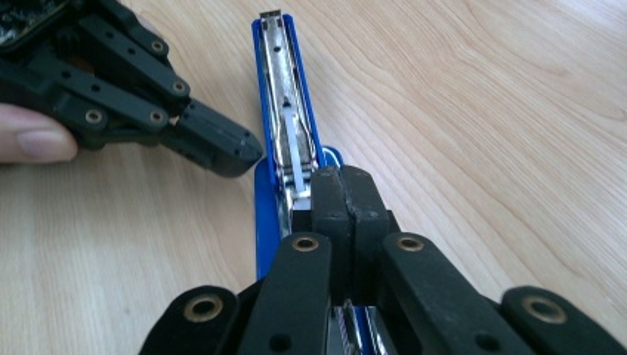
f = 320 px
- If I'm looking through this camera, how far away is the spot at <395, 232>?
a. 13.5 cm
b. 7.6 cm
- b
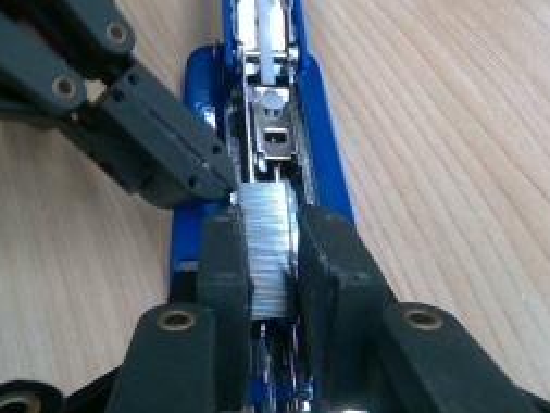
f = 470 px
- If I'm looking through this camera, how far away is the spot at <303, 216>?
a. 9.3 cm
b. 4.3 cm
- a
